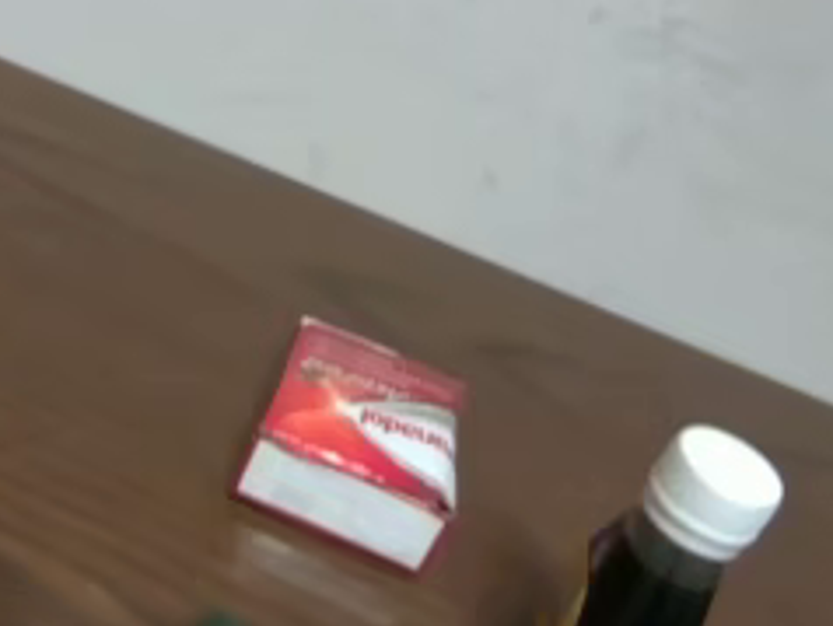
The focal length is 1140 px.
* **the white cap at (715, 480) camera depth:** 0.277 meters
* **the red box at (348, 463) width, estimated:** 0.064 meters
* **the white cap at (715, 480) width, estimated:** 0.029 meters
